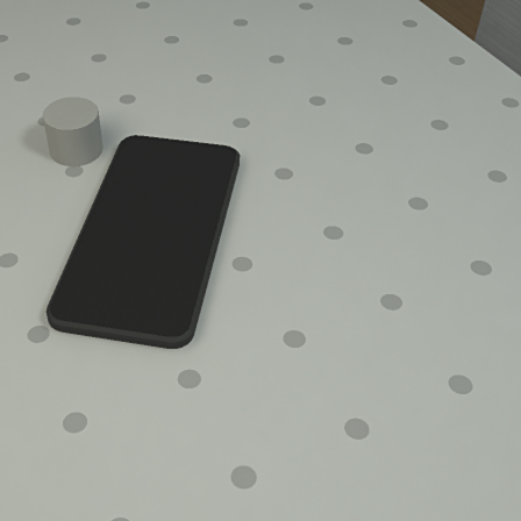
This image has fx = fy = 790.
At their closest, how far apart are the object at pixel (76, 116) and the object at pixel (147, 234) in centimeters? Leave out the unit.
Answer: 1
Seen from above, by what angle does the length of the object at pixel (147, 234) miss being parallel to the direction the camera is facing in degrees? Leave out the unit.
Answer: 6
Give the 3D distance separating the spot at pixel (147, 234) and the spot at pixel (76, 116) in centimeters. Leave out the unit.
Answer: 9
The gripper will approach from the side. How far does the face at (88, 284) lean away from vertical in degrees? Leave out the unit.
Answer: 90
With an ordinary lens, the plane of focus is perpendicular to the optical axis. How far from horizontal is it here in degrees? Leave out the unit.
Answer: 44
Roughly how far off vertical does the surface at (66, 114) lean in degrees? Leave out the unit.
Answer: 90
